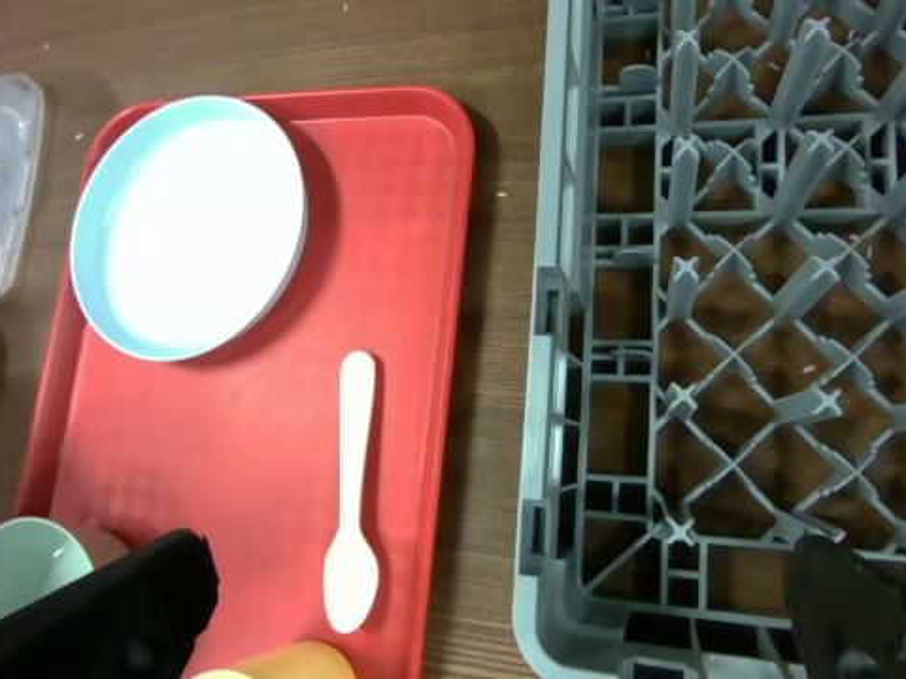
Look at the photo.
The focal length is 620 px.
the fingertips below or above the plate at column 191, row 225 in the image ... below
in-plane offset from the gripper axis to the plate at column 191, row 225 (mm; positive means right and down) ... (-214, 33)
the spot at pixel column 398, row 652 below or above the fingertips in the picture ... below
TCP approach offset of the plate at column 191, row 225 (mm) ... 345
